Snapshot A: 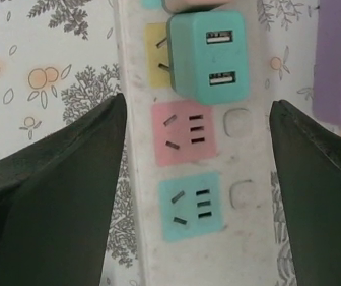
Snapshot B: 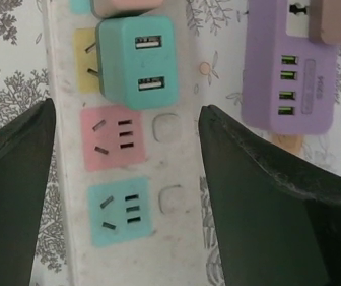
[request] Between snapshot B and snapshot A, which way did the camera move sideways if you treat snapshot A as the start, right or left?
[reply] right
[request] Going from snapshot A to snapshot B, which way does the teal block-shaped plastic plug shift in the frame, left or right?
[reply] left
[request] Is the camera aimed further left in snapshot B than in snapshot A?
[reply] no
